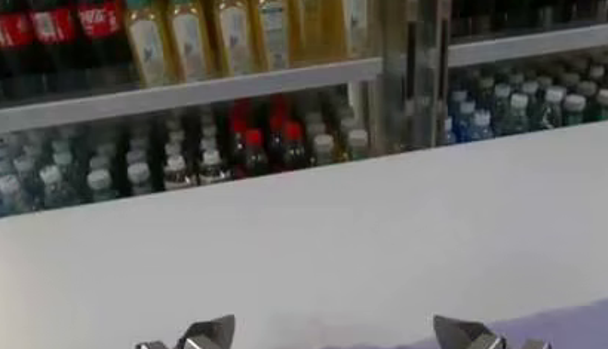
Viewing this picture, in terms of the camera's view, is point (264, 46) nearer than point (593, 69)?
Yes

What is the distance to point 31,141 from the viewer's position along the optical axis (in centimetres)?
102.6

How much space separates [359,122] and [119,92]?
1.574 feet

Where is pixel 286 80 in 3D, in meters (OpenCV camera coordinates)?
(-0.030, -0.165, 0.885)

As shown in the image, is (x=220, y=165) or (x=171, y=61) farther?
(x=220, y=165)

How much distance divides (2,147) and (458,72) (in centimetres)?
104.2

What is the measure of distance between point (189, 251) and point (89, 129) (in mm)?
874

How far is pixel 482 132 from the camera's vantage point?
101.9cm

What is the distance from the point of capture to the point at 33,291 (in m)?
0.29

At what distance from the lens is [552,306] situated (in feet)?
0.82

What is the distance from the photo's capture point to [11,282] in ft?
0.99

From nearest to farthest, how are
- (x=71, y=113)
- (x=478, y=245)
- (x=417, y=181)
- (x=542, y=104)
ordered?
(x=478, y=245)
(x=417, y=181)
(x=71, y=113)
(x=542, y=104)

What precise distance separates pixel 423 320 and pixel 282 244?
0.344 ft

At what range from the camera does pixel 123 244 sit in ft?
1.07

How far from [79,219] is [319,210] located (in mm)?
177

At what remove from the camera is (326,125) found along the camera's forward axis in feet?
3.52

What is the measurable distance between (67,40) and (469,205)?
0.73 metres

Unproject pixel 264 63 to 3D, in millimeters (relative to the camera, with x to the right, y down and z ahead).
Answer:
(-70, -197, 890)

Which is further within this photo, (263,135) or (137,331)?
(263,135)

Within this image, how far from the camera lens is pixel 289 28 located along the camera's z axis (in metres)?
0.89

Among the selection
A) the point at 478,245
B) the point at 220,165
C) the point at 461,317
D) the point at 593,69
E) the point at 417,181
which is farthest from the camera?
the point at 593,69

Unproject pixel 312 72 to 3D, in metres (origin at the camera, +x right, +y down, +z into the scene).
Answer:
(0.015, -0.180, 0.884)

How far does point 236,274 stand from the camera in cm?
29.1
